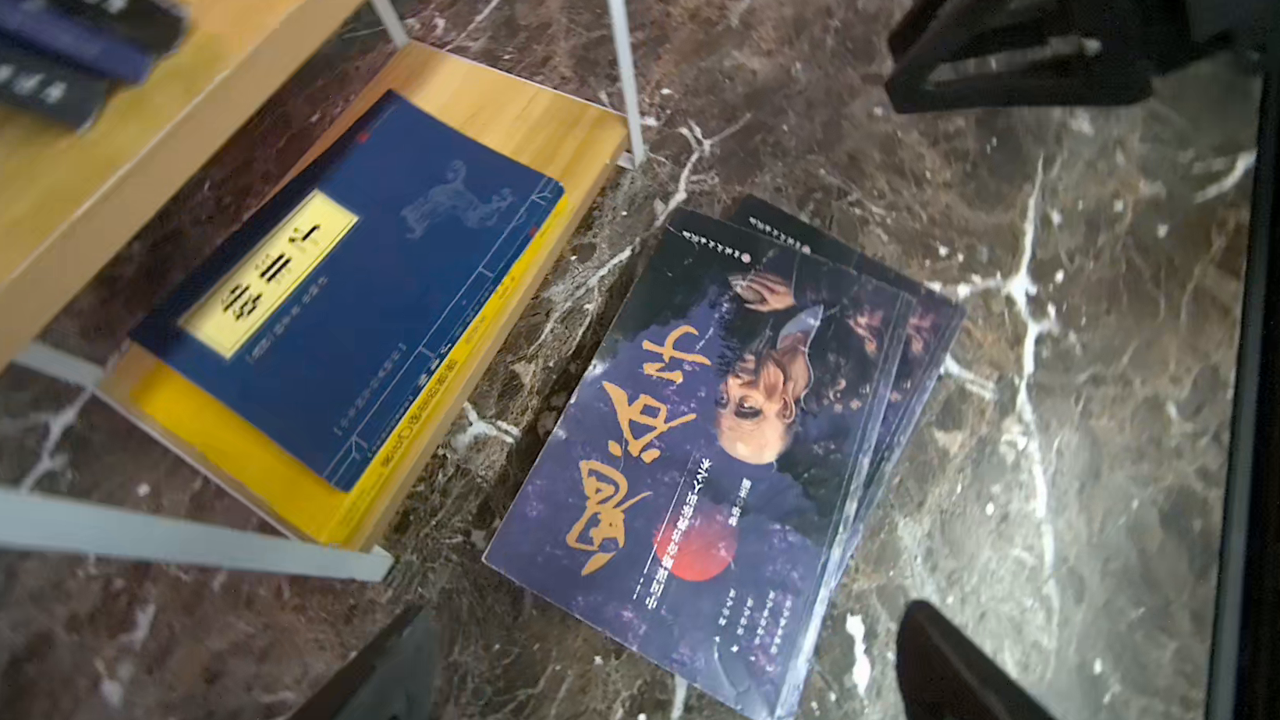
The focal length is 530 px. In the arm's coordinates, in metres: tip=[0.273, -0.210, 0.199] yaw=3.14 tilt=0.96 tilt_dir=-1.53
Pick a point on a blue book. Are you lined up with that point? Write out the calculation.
Blue book: pixel (317, 321)
Where the gripper would land if lowered vertically: (689, 631)
Offset right in the picture ≈ -0.186 m
Offset up in the picture ≈ 0.133 m
Picture right, in the arm's axes = (cos(yaw), sin(yaw)) = (cos(3.14), sin(3.14)) = (-1.000, 0.002)
Picture up, in the arm's axes = (-sin(yaw), cos(yaw)) = (-0.002, -1.000)
Move = offset right * picture right + offset up * picture up = -0.186 * (-1.000, 0.002) + 0.133 * (-0.002, -1.000) = (0.186, -0.133) m
New position = tip + move = (0.273, -0.210) + (0.186, -0.133) = (0.459, -0.343) m
Distance to move = sqrt(0.186^2 + (-0.133)^2) = 0.229 m
Lined up (within 0.02 m)? 0.229 >= 0.02, so no
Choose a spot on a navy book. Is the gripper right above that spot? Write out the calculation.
Navy book: pixel (936, 318)
Where the gripper would land if lowered vertically: (689, 631)
Offset right in the picture ≈ 0.142 m
Offset up in the picture ≈ 0.143 m
Picture right, in the arm's axes = (cos(yaw), sin(yaw)) = (cos(3.14), sin(3.14)) = (-1.000, 0.002)
Picture up, in the arm's axes = (-sin(yaw), cos(yaw)) = (-0.002, -1.000)
Move = offset right * picture right + offset up * picture up = 0.142 * (-1.000, 0.002) + 0.143 * (-0.002, -1.000) = (-0.142, -0.143) m
New position = tip + move = (0.273, -0.210) + (-0.142, -0.143) = (0.131, -0.353) m
Distance to move = sqrt((-0.142)^2 + (-0.143)^2) = 0.202 m
Lined up (within 0.02 m)? 0.202 >= 0.02, so no
